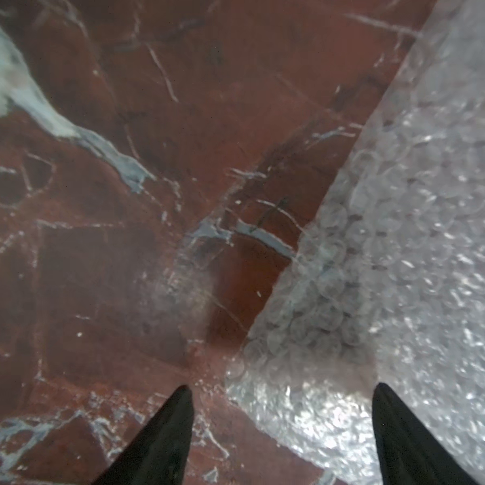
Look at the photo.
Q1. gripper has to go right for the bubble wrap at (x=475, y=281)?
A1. yes

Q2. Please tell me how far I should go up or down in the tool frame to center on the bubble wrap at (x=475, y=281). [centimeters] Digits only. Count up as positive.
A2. 3.2

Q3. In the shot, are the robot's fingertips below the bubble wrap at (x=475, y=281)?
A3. yes

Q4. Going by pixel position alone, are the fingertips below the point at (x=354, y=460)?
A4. no

